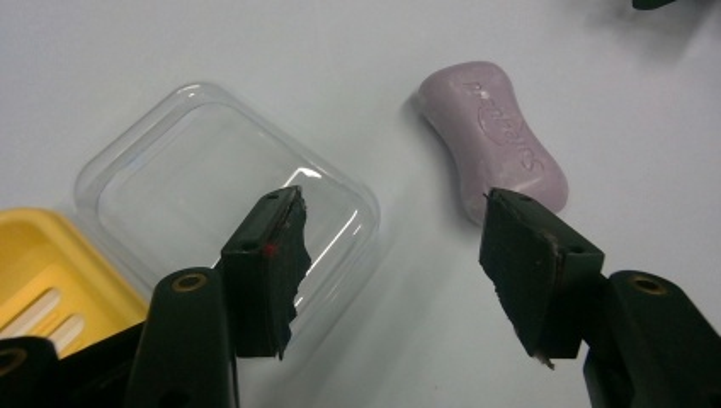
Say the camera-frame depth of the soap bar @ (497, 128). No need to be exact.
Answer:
Approx. 17 cm
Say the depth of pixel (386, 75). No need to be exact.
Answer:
Approx. 22 cm
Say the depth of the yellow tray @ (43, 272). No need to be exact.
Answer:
Approx. 17 cm
